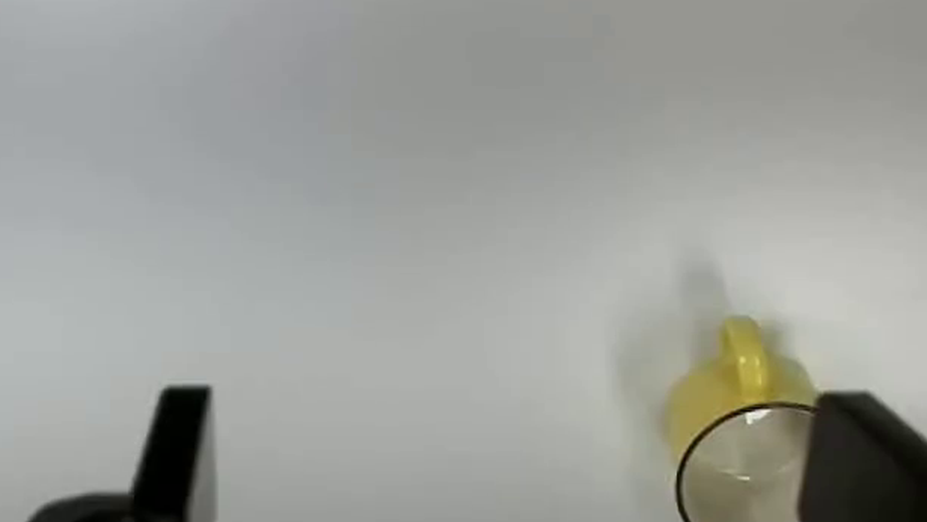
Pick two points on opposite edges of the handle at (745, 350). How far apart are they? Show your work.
Physical span ≈ 4.6 cm
Opposite edges: (733, 316), (763, 400)
Span in pixels = sqrt((763 - 733)^2 + (400 - 316)^2) = 89 px
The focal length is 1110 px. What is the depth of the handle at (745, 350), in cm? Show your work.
Depth = focal length * physical span / span in pixels = 1110 * 4.6 / 89 = 57.4 cm
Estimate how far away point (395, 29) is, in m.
0.60
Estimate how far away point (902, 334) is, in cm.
60.8
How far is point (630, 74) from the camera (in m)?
0.58
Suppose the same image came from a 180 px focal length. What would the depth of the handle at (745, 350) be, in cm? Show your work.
Depth = focal length * physical span / span in pixels = 180 * 4.6 / 89 = 9.3 cm
